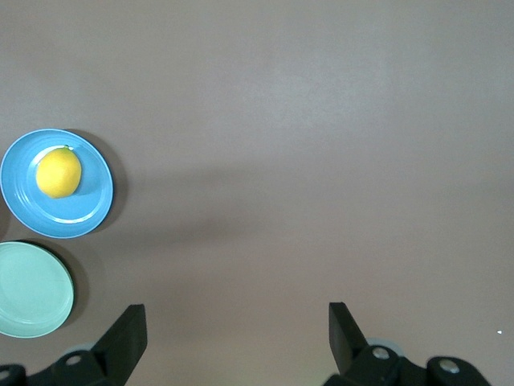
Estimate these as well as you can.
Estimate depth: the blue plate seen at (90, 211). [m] 0.575 metres.
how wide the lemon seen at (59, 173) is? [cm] 7.7 centimetres.
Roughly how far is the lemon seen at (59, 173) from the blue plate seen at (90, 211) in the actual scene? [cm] 9.5 centimetres.
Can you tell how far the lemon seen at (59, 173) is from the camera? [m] 0.508 metres.
